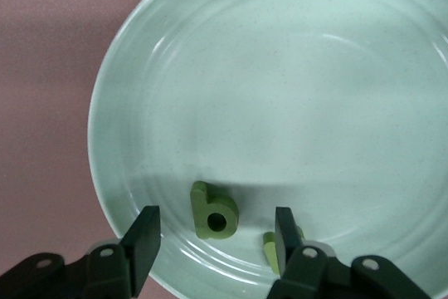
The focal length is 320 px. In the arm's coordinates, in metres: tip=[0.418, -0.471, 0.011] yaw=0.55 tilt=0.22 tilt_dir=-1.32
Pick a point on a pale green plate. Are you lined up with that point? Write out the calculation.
Pale green plate: pixel (300, 59)
Where the gripper would land: (218, 221)
Offset right in the picture ≈ 0.040 m
Offset up in the picture ≈ 0.087 m
Picture right, in the arm's axes = (cos(yaw), sin(yaw)) = (cos(0.55), sin(0.55)) = (0.853, 0.523)
Picture up, in the arm's axes = (-sin(yaw), cos(yaw)) = (-0.523, 0.853)
Move = offset right × picture right + offset up × picture up = 0.040 × (0.853, 0.523) + 0.087 × (-0.523, 0.853) = (-0.011, 0.095) m
Goal = tip + move = (0.418, -0.471) + (-0.011, 0.095) = (0.407, -0.376) m
Distance to move = √((-0.011)² + 0.095²) = 0.096 m
Lined up (within 0.02 m)? 0.096 ≥ 0.02, so no
